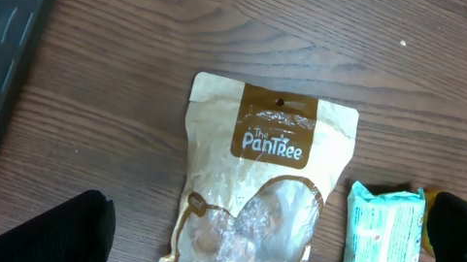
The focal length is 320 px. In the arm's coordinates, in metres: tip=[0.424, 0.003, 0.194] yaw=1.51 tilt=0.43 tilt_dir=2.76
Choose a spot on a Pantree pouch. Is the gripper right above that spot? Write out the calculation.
Pantree pouch: pixel (260, 177)
Spot straight below the gripper: (230, 128)
Error right in the image ≈ 0.025 m
Error up in the image ≈ -0.041 m
Image right, in the arm's axes = (cos(yaw), sin(yaw)) = (cos(1.51), sin(1.51)) = (0.061, 0.998)
Image up, in the arm's axes = (-sin(yaw), cos(yaw)) = (-0.998, 0.061)
Move = error right · image right + error up · image up = 0.025 · (0.061, 0.998) + (-0.041) · (-0.998, 0.061) = (0.042, 0.022) m
Target = tip + move = (0.424, 0.003) + (0.042, 0.022) = (0.466, 0.025) m
Length of the move = √(0.042² + 0.022²) = 0.047 m
Lined up (within 0.02 m)? 0.047 ≥ 0.02, so no
